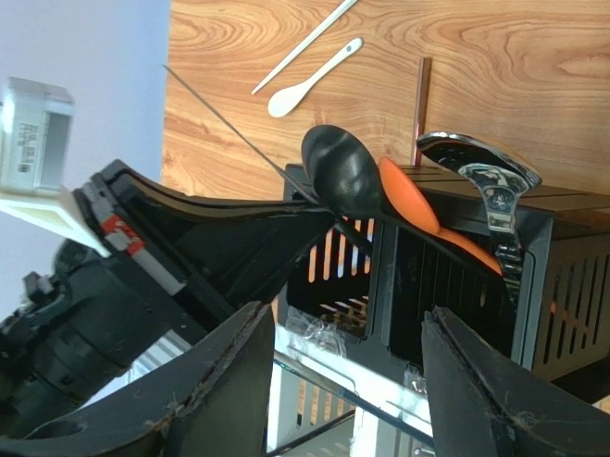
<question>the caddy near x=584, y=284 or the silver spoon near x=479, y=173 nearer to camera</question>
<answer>silver spoon</answer>
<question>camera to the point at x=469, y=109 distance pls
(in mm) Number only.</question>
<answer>428</answer>
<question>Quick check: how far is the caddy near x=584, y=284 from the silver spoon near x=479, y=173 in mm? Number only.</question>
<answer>128</answer>
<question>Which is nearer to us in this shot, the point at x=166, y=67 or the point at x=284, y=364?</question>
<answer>point at x=284, y=364</answer>
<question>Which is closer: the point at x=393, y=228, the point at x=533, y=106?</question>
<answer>point at x=393, y=228</answer>
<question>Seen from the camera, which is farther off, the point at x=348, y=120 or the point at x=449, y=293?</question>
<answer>point at x=348, y=120</answer>
